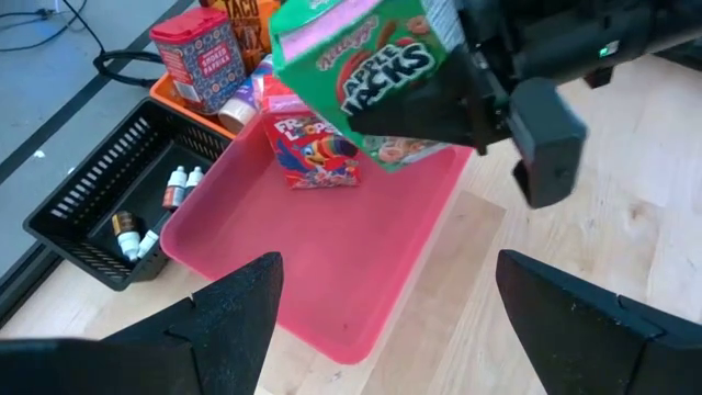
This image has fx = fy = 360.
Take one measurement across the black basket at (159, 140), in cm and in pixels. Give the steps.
Real span ≈ 15.6 cm
Edge pixels: (80, 265), (178, 113)
Span in pixels = √((178 − 80)² + (265 − 113)²) = 181 px
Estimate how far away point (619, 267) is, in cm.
33.0
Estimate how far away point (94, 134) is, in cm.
136.2
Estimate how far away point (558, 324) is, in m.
0.078
